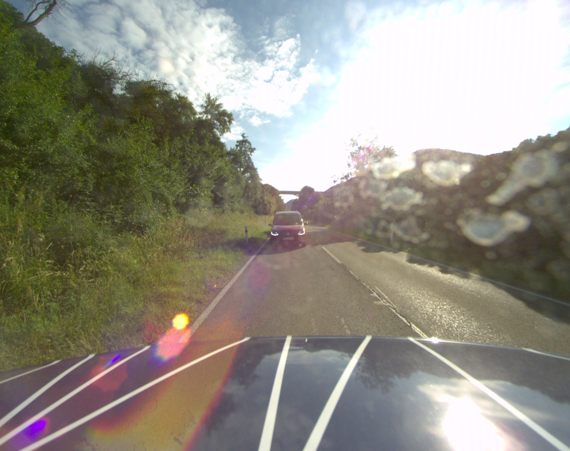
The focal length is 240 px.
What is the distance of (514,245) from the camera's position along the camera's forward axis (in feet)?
28.2

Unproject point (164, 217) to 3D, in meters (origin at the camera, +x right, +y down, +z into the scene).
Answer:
(-5.58, -0.40, 11.11)

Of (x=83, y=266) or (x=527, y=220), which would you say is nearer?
(x=83, y=266)

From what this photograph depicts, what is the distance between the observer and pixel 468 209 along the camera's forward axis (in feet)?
34.7

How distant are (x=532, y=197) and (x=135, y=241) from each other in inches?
491

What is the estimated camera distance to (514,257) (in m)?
8.54

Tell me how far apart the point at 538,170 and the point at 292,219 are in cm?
1026

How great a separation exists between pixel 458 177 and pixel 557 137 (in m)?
5.58

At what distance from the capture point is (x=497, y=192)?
8.95m

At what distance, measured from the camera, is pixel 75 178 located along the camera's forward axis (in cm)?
648

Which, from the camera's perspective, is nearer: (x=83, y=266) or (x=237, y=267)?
(x=83, y=266)

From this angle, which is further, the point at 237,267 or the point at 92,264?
the point at 237,267

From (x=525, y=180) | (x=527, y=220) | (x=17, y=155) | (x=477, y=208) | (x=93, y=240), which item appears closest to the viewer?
(x=93, y=240)

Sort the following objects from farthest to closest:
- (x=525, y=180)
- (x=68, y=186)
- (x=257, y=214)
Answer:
(x=257, y=214), (x=525, y=180), (x=68, y=186)

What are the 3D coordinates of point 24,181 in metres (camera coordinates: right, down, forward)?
(-6.31, -1.06, 5.82)

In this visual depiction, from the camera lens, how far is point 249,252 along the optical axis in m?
10.3

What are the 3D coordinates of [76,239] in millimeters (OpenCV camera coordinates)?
(-3801, 246, 4396)

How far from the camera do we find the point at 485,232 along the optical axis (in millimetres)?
10349

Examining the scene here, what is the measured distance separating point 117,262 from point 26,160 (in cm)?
353

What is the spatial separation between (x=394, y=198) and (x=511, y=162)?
8805mm

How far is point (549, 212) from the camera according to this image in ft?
24.5

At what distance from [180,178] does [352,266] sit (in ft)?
40.9

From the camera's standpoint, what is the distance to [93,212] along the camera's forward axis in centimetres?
684
